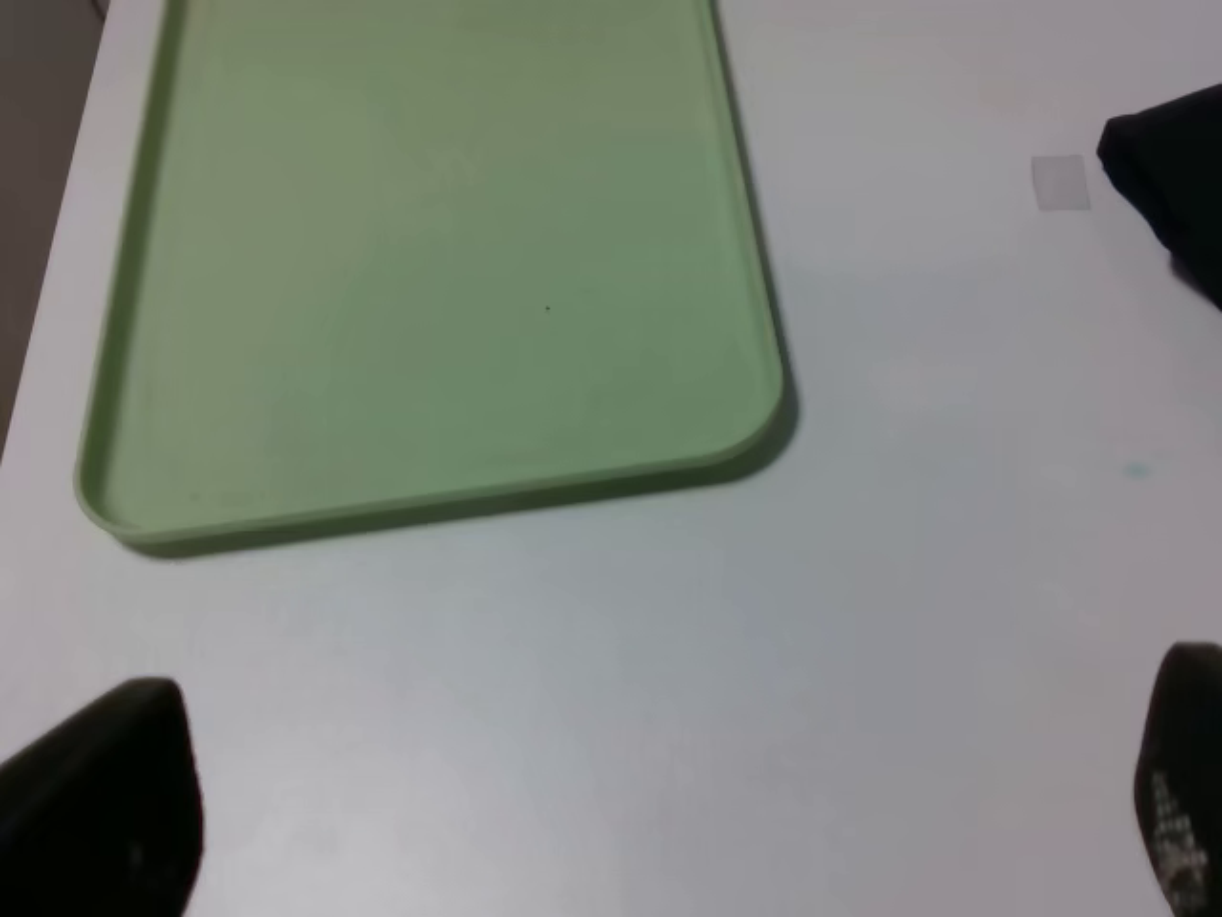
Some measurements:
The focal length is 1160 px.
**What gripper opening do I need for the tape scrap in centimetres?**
Around 2.0 centimetres

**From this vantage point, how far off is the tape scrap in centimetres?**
Around 46.7 centimetres

